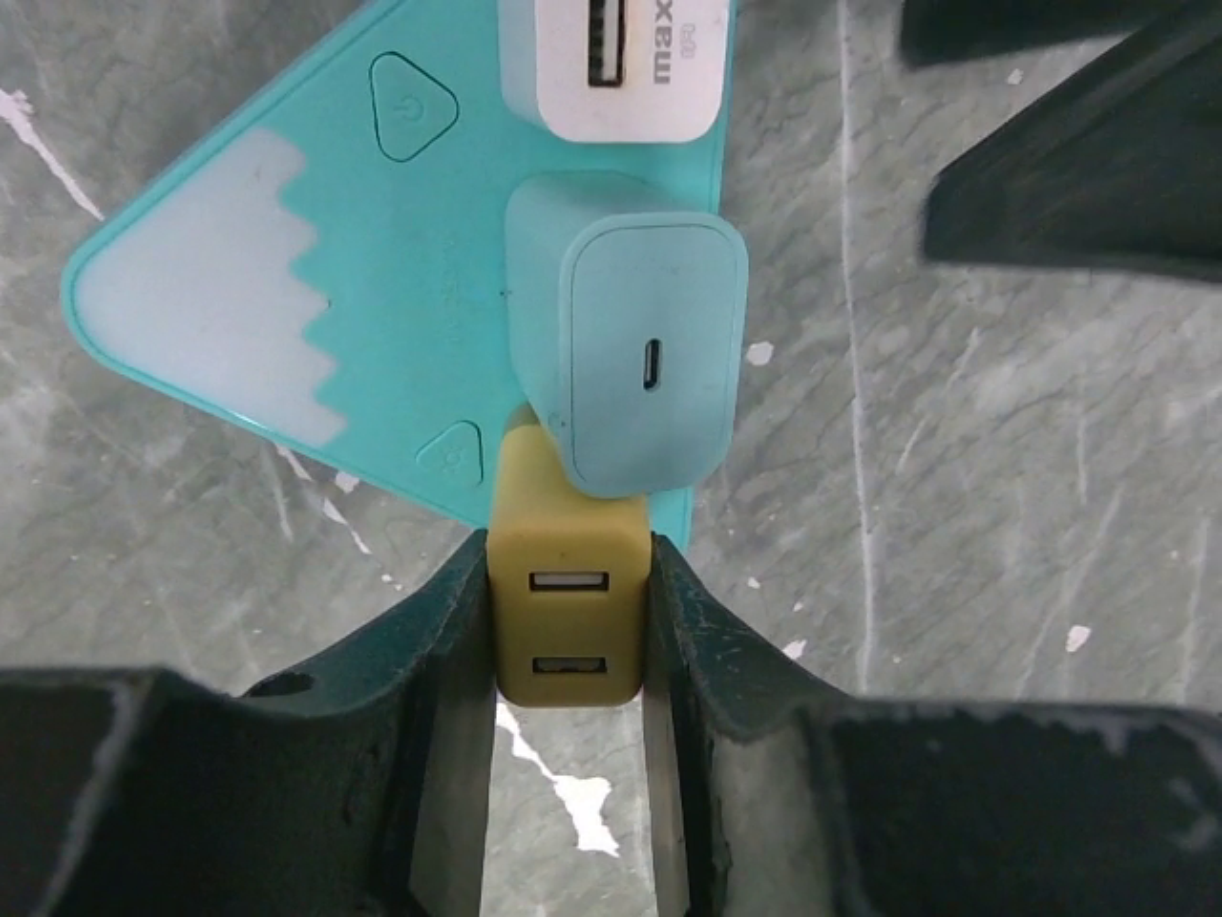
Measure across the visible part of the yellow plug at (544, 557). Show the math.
Actual span ≈ 2.6 cm
Opposite edges: (487, 557), (650, 557)
Span in the image = 650 - 487 = 163 px
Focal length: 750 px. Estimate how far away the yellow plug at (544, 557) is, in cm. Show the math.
Distance from the camera = focal length × actual span / span in the image = 750 × 2.6 / 163 = 12.0 cm
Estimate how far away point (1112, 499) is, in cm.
24.1
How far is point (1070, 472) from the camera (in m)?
0.235
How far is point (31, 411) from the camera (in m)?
0.170
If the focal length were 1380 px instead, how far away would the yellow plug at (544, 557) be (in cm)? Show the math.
Distance from the camera = focal length × actual span / span in the image = 1380 × 2.6 / 163 = 22.0 cm
